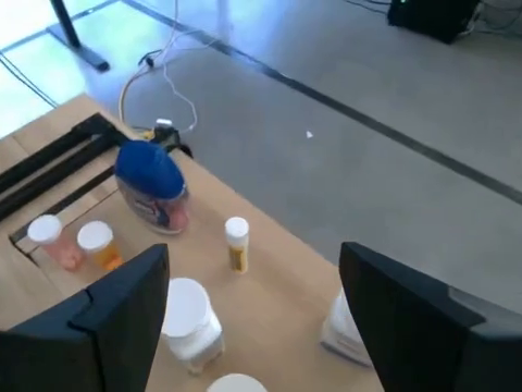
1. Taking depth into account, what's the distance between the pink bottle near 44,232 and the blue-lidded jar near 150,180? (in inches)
About 4 in
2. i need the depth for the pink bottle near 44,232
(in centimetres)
About 29 cm
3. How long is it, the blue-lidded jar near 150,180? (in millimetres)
About 98 mm
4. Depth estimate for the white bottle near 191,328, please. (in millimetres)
About 219 mm
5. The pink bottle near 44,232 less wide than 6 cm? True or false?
True
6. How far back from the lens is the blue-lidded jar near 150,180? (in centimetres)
About 29 cm
